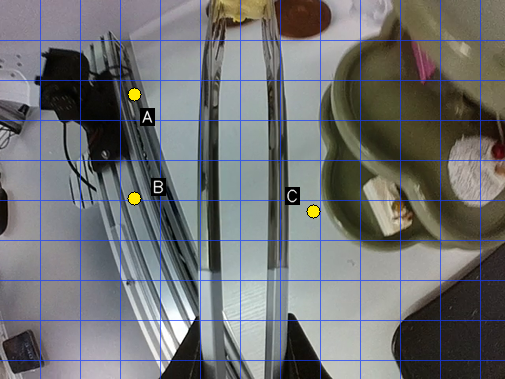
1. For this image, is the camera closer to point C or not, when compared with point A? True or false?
True.
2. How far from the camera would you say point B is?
Point B appears at a camera distance of 36.8 centimeters.
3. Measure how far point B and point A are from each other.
A string stretched from point B to point A would measure 18.6 centimeters.
